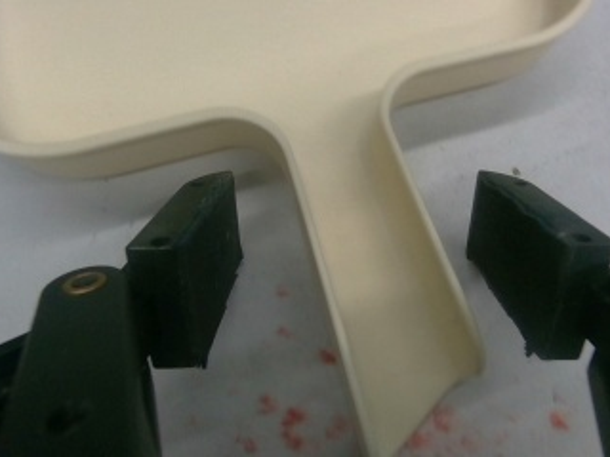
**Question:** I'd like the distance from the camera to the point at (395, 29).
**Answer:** about 12.8 centimetres

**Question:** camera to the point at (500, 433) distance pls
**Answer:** about 9.3 centimetres

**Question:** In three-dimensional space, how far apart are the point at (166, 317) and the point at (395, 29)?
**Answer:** about 10.9 centimetres

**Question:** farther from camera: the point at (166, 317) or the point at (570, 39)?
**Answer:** the point at (570, 39)

